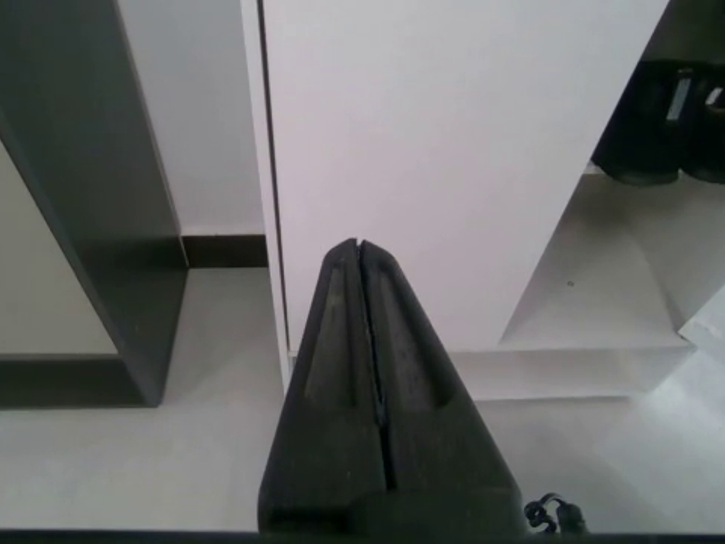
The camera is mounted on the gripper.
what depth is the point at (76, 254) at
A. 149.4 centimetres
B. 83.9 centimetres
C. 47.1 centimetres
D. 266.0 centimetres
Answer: C.
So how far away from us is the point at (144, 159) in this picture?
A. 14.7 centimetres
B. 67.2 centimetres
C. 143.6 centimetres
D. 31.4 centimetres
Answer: B.
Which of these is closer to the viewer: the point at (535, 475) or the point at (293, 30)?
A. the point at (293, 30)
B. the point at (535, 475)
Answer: A.
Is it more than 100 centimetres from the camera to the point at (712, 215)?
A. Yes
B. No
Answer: B.
